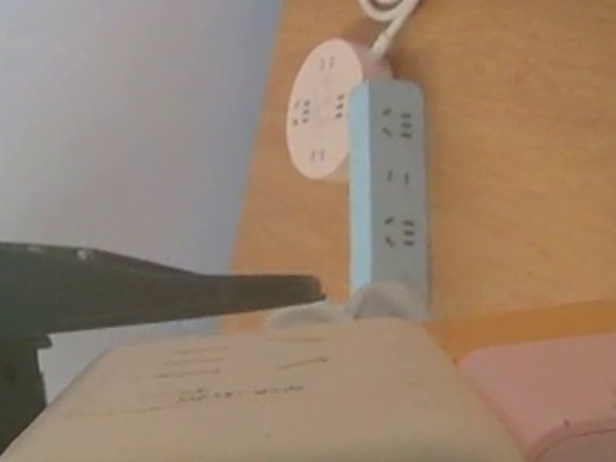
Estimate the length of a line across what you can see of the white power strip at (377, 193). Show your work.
Physical size ≈ 4.8 cm
Edges: (350, 193), (426, 193)
Apparent size = 426 - 350 = 76 px
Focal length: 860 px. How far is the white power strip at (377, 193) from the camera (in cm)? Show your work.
Depth = focal length · physical size / apparent size = 860 · 4.8 / 76 = 54.3 cm
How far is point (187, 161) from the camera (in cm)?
80.3
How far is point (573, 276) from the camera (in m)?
0.43
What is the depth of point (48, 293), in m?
0.18
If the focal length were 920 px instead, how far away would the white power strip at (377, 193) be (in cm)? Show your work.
Depth = focal length · physical size / apparent size = 920 · 4.8 / 76 = 58.1 cm
